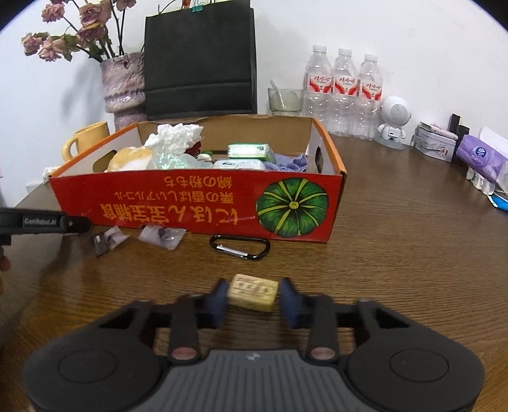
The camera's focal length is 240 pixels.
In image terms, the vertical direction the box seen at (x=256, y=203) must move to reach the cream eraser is down.
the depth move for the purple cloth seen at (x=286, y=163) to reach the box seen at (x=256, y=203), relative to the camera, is closer
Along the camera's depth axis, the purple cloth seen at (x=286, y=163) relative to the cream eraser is farther.
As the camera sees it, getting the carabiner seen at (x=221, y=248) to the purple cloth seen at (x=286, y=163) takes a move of 6.8 cm to the right, 9.8 cm up and 7.9 cm forward.
